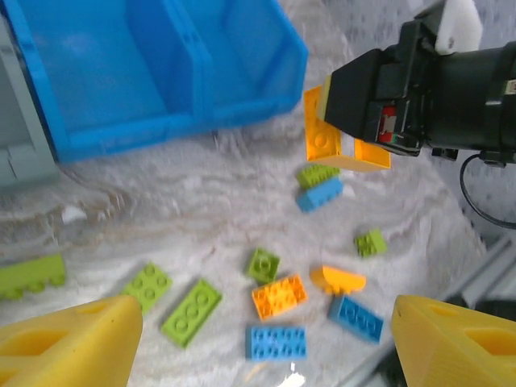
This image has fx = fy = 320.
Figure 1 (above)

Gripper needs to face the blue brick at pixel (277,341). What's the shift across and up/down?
right 0.013 m, down 0.212 m
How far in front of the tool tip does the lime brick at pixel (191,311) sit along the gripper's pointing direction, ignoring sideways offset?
0.168 m
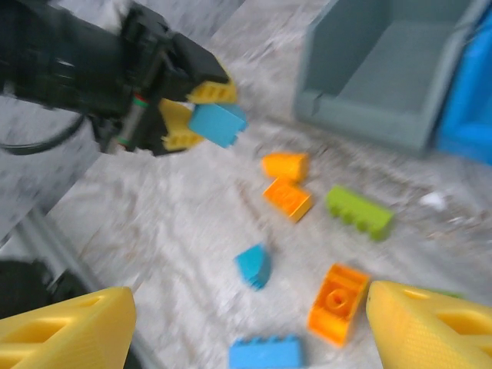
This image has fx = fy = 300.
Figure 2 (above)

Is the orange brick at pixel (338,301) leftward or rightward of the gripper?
right
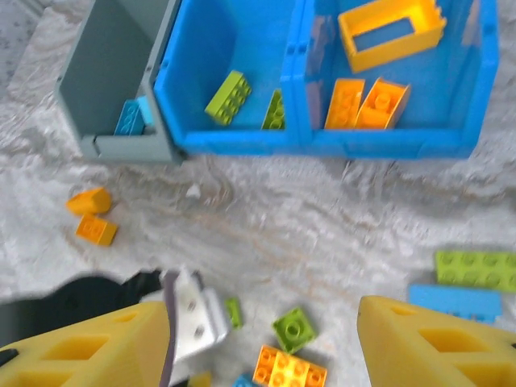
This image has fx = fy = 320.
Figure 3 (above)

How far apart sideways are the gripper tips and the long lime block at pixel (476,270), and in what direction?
right 0.181 m
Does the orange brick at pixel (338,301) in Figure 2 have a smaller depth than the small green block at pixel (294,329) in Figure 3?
yes
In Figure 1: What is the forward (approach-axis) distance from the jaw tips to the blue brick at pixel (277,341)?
0.163 m
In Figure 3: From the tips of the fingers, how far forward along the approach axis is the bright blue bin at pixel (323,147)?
0.233 m
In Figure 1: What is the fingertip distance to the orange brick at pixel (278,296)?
0.272 m
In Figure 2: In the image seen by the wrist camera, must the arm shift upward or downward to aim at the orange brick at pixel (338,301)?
down
